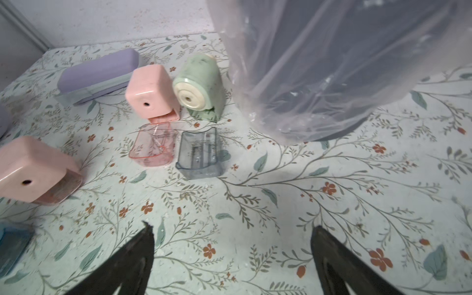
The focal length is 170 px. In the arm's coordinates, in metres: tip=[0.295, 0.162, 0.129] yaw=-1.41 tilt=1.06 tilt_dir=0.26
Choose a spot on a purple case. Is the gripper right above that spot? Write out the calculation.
Purple case: pixel (94, 78)
Where the gripper would land: (252, 251)
Offset right in the picture ≈ -0.314 m
Offset up in the picture ≈ 0.292 m
Picture right, in the arm's axes = (cos(yaw), sin(yaw)) = (cos(-1.41), sin(-1.41)) = (0.160, -0.987)
Picture up, in the arm's axes = (-sin(yaw), cos(yaw)) = (0.987, 0.160)
Move = offset right × picture right + offset up × picture up = -0.314 × (0.160, -0.987) + 0.292 × (0.987, 0.160) = (0.238, 0.357) m
Target = tip + move = (0.295, 0.162) + (0.238, 0.357) = (0.533, 0.519) m
Length of the move = √(0.238² + 0.357²) = 0.429 m
Lined up (within 0.02 m)? 0.429 ≥ 0.02, so no
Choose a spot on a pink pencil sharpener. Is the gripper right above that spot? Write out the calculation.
Pink pencil sharpener: pixel (150, 95)
Where the gripper would land: (252, 251)
Offset right in the picture ≈ -0.133 m
Offset up in the picture ≈ 0.180 m
Picture right, in the arm's axes = (cos(yaw), sin(yaw)) = (cos(-1.41), sin(-1.41)) = (0.160, -0.987)
Picture up, in the arm's axes = (-sin(yaw), cos(yaw)) = (0.987, 0.160)
Move = offset right × picture right + offset up × picture up = -0.133 × (0.160, -0.987) + 0.180 × (0.987, 0.160) = (0.156, 0.160) m
Target = tip + move = (0.295, 0.162) + (0.156, 0.160) = (0.451, 0.322) m
Length of the move = √(0.156² + 0.160²) = 0.223 m
Lined up (within 0.02 m)? 0.223 ≥ 0.02, so no
